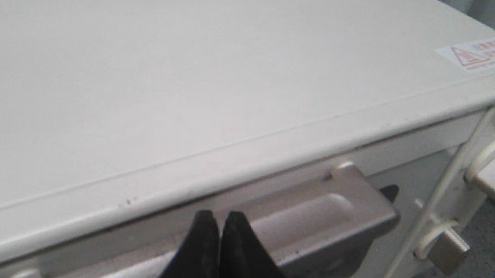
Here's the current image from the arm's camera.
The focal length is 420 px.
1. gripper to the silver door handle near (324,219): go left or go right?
Right, no doubt.
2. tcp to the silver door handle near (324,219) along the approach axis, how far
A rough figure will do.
2 cm along the approach axis.
